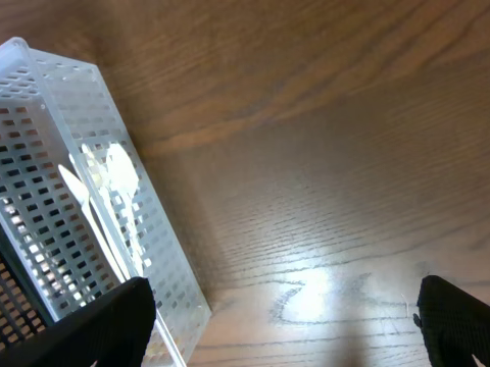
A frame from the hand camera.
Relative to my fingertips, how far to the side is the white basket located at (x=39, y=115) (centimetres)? left by 28.1 centimetres
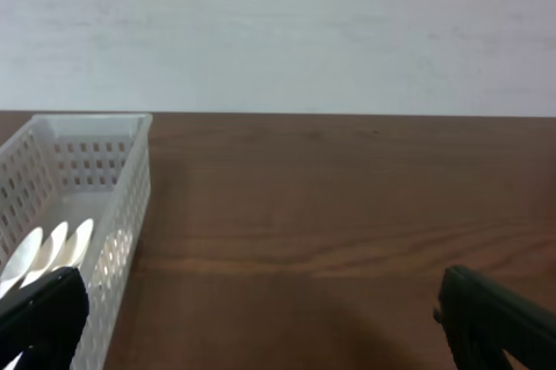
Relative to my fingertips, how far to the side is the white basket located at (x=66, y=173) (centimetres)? left by 20.6 centimetres
